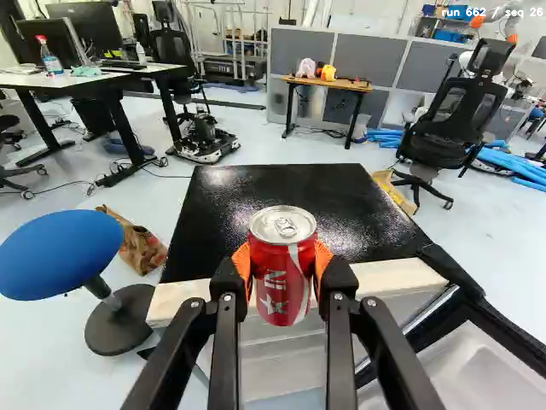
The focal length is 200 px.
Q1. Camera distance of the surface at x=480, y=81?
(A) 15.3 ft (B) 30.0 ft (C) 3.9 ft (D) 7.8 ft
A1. C

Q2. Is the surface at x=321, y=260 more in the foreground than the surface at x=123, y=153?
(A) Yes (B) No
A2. A

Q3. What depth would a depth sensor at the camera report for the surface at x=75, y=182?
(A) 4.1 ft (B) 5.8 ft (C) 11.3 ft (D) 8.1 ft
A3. B

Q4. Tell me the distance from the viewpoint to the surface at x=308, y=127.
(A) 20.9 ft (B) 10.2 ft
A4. B

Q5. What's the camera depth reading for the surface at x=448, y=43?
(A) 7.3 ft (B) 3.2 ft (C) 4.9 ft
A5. A

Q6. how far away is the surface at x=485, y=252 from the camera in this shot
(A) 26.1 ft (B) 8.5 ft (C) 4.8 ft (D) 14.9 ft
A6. C

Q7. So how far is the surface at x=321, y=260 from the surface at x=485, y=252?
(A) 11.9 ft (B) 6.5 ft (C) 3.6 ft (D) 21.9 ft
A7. B

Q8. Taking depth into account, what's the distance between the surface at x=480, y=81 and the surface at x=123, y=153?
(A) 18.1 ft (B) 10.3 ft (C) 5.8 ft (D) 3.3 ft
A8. B

